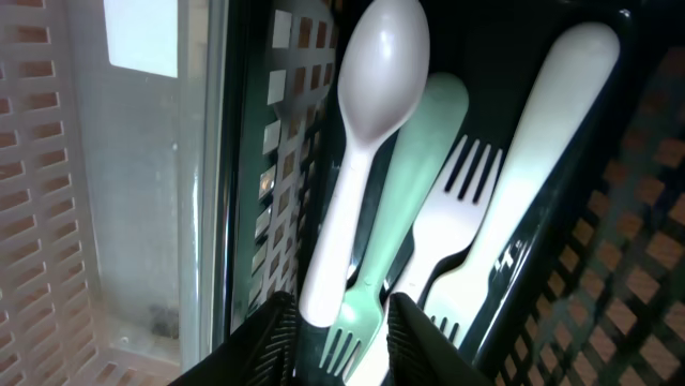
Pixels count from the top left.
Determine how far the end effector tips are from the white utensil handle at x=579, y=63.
4.7 inches
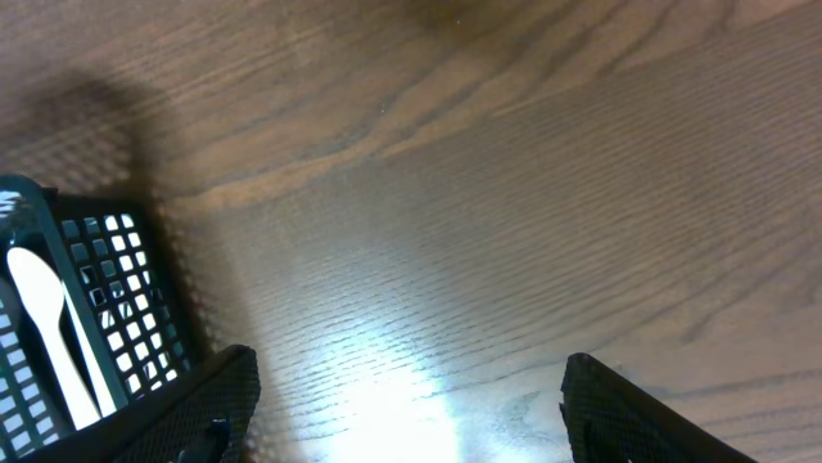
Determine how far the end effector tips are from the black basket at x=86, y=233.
8.1 inches
